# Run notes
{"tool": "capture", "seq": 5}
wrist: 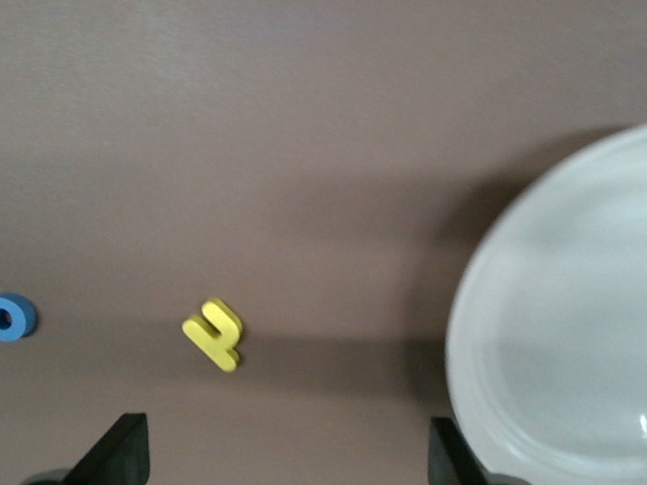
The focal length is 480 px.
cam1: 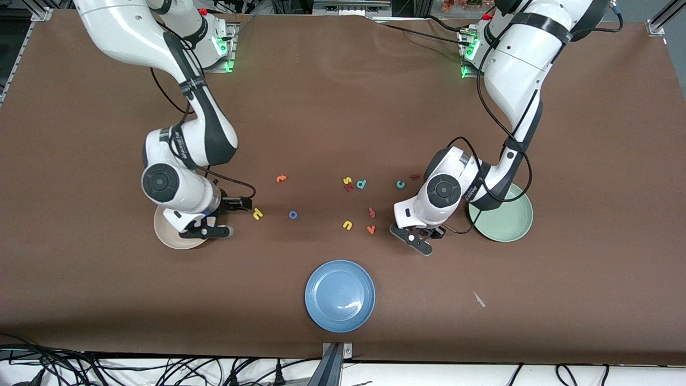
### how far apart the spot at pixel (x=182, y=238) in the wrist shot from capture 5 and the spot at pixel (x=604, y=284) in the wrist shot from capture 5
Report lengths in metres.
0.203 meters

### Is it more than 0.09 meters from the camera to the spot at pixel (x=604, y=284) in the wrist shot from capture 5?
yes

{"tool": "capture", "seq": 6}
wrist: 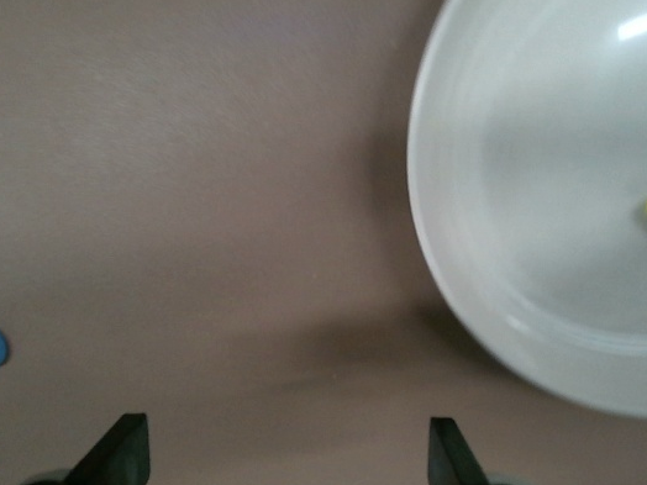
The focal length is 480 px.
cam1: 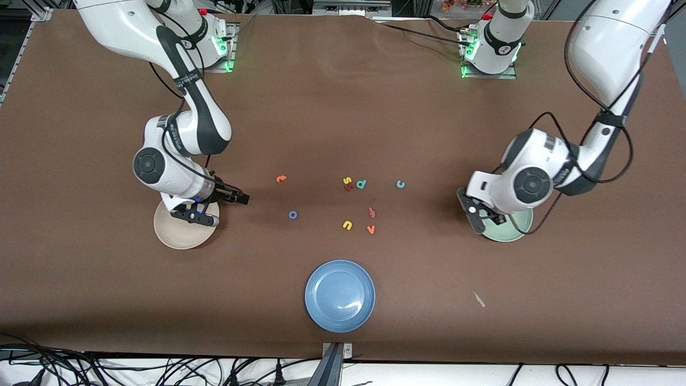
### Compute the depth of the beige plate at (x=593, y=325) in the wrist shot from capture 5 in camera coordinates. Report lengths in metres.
0.227 meters

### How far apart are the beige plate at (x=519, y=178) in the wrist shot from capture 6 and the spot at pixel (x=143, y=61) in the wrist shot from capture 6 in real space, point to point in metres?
0.155 meters

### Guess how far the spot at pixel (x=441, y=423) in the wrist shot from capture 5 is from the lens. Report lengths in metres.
0.137 meters

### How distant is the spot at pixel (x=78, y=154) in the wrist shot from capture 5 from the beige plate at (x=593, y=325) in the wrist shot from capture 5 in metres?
0.259 meters

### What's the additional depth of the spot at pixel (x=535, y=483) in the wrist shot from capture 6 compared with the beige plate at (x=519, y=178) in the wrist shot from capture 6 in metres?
0.039 meters

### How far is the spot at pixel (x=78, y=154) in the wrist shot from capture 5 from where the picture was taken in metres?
0.227 meters

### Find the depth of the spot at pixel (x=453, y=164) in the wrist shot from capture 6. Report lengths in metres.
0.174 meters

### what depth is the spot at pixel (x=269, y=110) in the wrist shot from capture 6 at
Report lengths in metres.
0.192 meters

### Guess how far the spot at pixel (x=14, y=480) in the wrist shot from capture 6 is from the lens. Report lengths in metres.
0.257 meters

